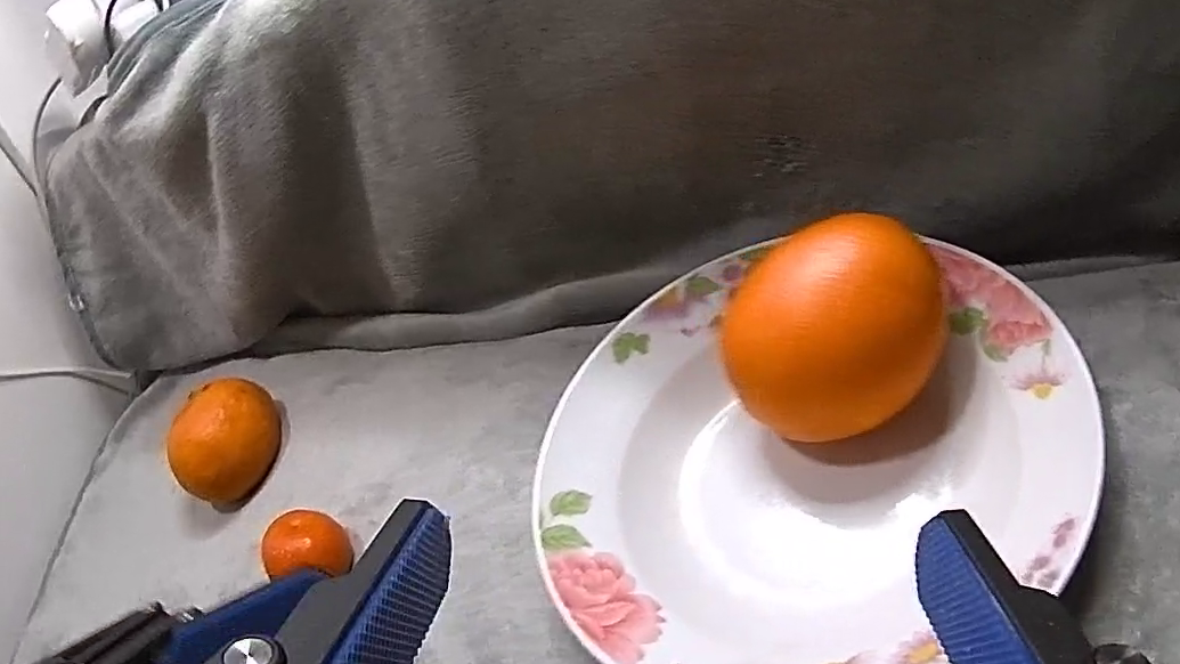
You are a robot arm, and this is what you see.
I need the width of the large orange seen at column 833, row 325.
It's about 7.0 cm across.

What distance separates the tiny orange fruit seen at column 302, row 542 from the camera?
The camera is 25.0 cm from the tiny orange fruit seen at column 302, row 542.

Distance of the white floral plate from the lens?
About 21.4 cm from the camera.

